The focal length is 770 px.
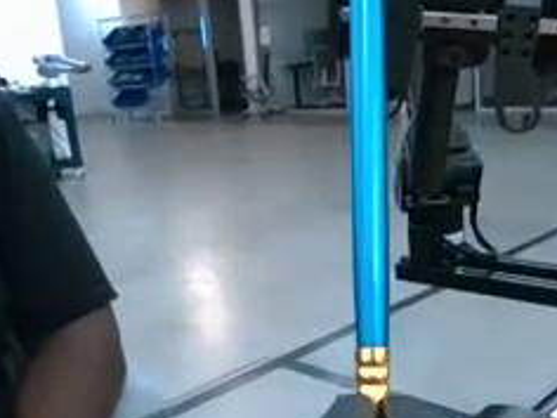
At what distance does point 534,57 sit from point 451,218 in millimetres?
284

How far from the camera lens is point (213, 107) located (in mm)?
6054

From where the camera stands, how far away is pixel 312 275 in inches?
146.80

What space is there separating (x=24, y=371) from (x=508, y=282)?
0.484m

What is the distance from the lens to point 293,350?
2.840m

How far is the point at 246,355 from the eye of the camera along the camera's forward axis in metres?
2.839

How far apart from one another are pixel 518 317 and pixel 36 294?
8.490ft

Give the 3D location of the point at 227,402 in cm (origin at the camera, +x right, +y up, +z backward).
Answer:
(-16.7, -63.7, -245.6)

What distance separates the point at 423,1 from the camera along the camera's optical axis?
1.819ft

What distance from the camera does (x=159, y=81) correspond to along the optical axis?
6.003 m

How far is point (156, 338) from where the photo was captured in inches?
121.96

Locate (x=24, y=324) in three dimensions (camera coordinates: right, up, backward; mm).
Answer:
(-232, -106, -693)

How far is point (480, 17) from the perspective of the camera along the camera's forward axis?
54.4 cm

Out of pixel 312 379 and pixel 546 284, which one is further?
pixel 312 379

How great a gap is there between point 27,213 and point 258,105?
5373 millimetres

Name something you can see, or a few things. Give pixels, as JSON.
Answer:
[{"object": "blue-handled brush", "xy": [367, 126]}]
